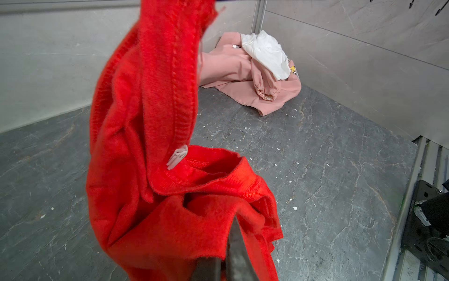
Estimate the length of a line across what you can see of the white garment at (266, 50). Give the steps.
True span ~ 22.4 cm
Edge pixels: (249, 34), (290, 72)
Span in pixels = sqrt((290 - 249)**2 + (72 - 34)**2) = 56 px
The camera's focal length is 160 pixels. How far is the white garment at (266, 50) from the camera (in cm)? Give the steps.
Depth = focal length * true span / span in pixels = 160 * 22.4 / 56 = 64.0 cm
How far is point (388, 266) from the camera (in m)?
0.271
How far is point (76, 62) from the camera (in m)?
0.441
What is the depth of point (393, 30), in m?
0.466
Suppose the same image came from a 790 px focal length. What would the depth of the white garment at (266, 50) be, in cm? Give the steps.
Depth = focal length * true span / span in pixels = 790 * 22.4 / 56 = 316.0 cm
